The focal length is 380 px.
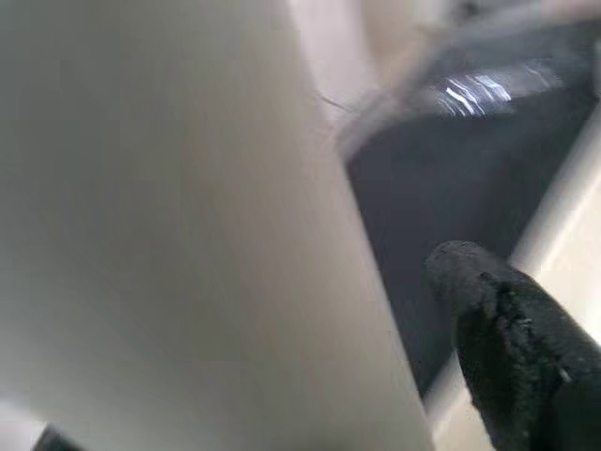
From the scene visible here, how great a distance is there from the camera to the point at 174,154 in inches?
3.57

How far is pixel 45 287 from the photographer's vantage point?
94 millimetres

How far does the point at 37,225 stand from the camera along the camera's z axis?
0.291 feet

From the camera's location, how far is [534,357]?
6.1 centimetres

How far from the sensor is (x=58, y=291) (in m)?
0.093

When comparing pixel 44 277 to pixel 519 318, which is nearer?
pixel 519 318

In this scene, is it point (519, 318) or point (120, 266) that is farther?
point (120, 266)

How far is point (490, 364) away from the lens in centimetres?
6.9

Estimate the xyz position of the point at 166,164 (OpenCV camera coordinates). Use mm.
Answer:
(-32, -15, 90)

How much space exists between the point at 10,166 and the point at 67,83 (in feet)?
0.077

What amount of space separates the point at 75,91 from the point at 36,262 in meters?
0.042

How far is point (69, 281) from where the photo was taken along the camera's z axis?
0.301 feet

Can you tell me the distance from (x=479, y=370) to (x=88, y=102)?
0.335ft

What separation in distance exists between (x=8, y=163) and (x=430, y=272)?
0.334 ft

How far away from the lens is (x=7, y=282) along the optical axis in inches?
3.77

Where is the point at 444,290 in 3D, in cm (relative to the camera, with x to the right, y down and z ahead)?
(3.1, 1.4, 8.2)

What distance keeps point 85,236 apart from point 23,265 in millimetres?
19

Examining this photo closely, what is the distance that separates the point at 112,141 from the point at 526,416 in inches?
3.96

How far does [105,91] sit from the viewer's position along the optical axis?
0.287 ft

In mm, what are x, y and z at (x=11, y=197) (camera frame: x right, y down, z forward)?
(-68, -7, 88)
